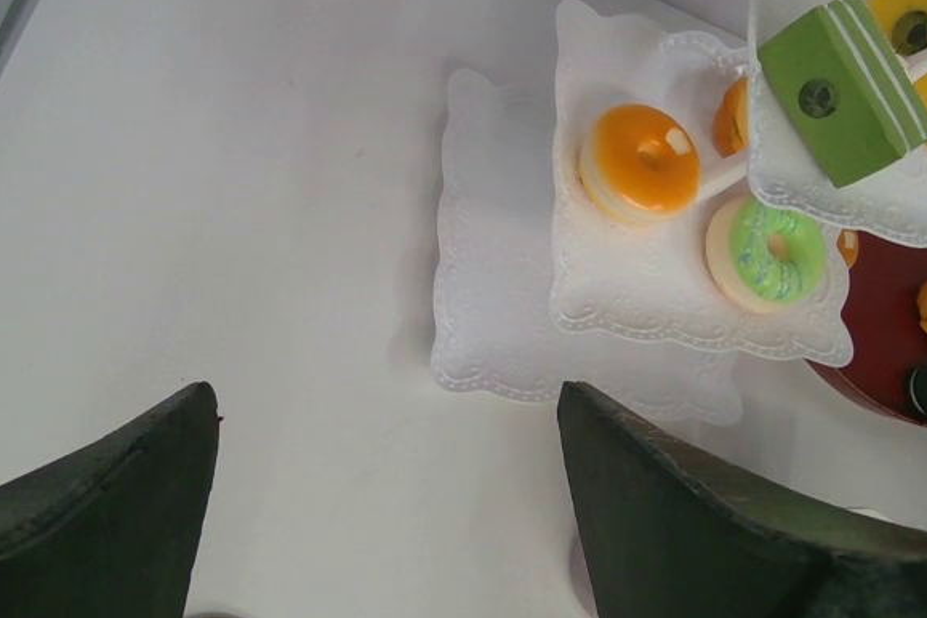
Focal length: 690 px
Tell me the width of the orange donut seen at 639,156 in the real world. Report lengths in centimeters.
Approximately 6.6 centimeters.
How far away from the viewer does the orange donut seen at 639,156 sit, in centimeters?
Around 36.6 centimeters.
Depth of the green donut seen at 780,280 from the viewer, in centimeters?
About 37.4 centimeters from the camera.
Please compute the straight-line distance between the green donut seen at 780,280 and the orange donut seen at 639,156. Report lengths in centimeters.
It comes to 10.4 centimeters.
